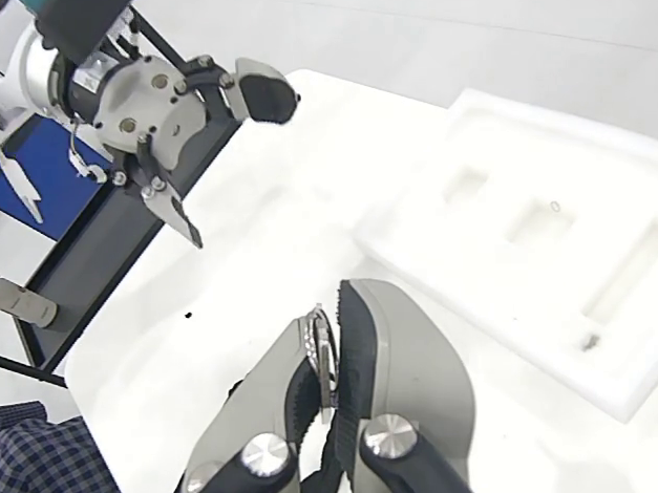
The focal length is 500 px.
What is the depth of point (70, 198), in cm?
194.2
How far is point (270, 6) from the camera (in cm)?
211.5
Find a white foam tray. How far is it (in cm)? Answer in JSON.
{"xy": [591, 245], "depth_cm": 40.7}
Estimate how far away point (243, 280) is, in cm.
64.6
